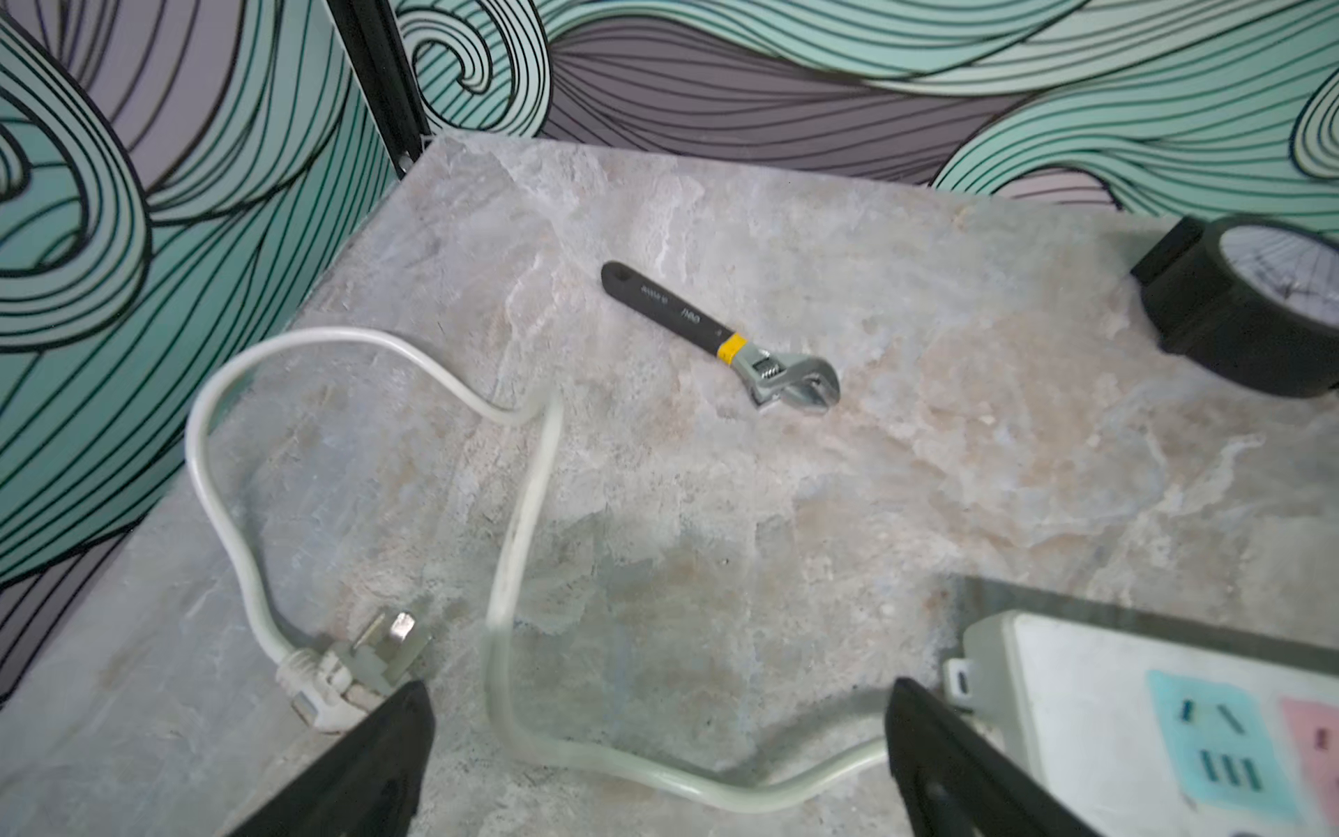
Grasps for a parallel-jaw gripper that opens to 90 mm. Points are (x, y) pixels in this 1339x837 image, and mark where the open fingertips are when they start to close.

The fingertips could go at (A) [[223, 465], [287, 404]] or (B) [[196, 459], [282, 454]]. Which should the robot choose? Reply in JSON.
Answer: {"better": "B", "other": "too_narrow"}

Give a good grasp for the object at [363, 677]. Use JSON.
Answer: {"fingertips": [[176, 557], [285, 497]]}

